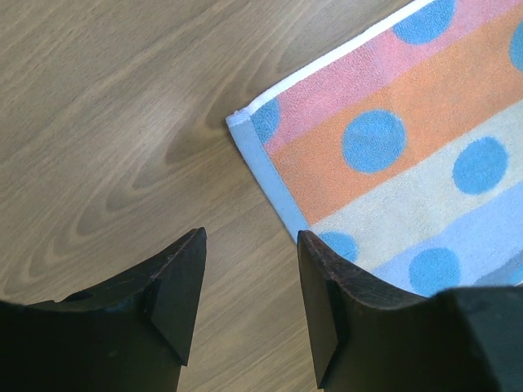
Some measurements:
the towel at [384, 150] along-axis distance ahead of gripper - 9 centimetres.
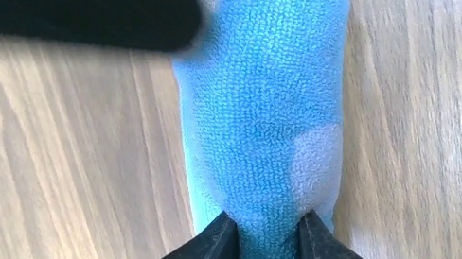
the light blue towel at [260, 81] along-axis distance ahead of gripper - 1 centimetre.
